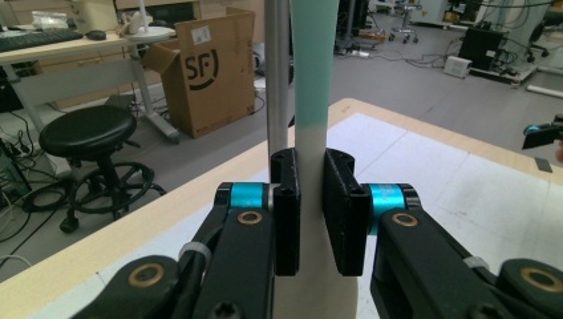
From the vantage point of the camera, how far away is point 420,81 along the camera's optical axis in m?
2.726

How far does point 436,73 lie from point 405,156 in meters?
2.844

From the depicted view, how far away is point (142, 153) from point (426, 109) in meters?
2.050

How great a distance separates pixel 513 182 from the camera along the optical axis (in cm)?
49.4

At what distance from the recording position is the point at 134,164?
1.372m

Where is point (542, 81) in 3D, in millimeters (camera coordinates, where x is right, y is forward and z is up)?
(2489, 2734, 744)

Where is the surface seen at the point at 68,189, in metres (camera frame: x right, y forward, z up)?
(-1.038, 1.390, -0.145)

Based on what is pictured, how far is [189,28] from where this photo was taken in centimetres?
149.5

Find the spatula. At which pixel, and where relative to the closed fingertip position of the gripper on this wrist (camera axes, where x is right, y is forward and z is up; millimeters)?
(312,80), offset (0, -28, 31)

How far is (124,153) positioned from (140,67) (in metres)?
0.555

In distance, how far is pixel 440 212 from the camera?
1.424ft

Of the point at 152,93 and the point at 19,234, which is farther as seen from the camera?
the point at 152,93

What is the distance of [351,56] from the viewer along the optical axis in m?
3.374

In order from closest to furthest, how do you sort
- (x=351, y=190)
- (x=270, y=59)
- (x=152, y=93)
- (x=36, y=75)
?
(x=351, y=190), (x=270, y=59), (x=36, y=75), (x=152, y=93)

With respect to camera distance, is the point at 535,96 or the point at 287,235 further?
the point at 535,96

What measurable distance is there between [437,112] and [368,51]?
1669mm

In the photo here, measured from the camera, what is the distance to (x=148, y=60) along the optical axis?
1661mm

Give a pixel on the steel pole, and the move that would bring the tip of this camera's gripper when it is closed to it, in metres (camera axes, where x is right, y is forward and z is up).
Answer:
(276, 73), offset (-0.013, 0.101, 0.071)

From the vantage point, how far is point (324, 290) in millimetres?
101
